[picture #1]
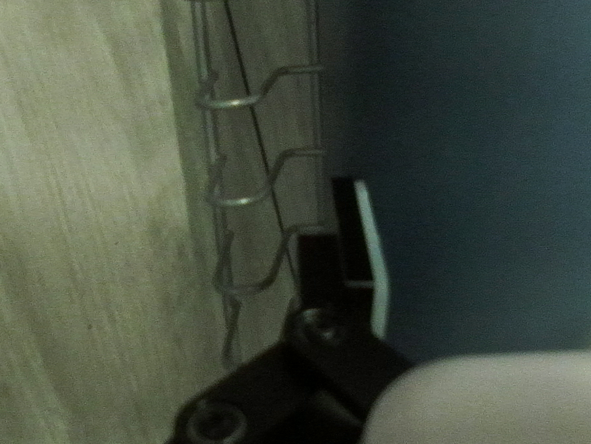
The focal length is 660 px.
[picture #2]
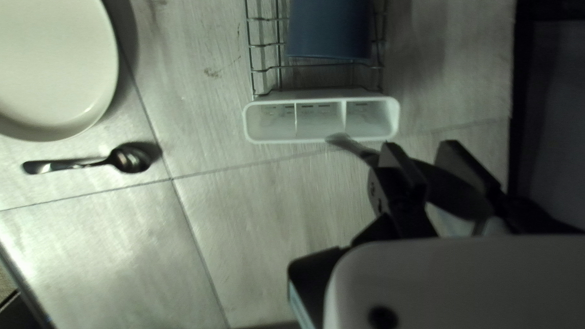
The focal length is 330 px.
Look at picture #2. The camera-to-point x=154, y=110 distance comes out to 40 centimeters.
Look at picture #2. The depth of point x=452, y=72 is 37 centimeters.
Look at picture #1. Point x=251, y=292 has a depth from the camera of 25 centimeters.
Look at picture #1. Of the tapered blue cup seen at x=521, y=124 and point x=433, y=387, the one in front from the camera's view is point x=433, y=387.
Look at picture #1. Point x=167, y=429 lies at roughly 29 centimeters from the camera.
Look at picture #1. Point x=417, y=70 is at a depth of 12 centimeters.
